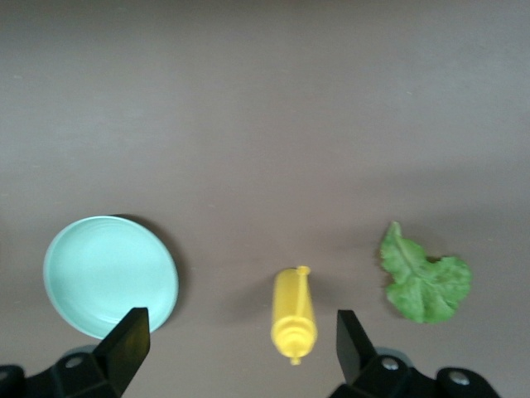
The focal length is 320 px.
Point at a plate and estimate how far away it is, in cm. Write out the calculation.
Location: (108, 265)
Edge pixels: (44, 285), (175, 266)
Size in pixels = √((175 − 44)² + (285 − 266)²) = 132 px
True size ≈ 20.1 cm
Distance from the camera = focal length × true size / size in pixels = 320 × 20.1 / 132 = 48.7 cm
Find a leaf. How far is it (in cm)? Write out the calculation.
Location: (427, 290)
Edge pixels: (381, 258), (458, 302)
Size in pixels = √((458 − 381)² + (302 − 258)²) = 89 px
True size ≈ 13.6 cm
Distance from the camera = focal length × true size / size in pixels = 320 × 13.6 / 89 = 48.9 cm
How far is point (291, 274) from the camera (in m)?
0.46
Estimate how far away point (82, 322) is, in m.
0.49
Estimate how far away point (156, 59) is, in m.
0.43
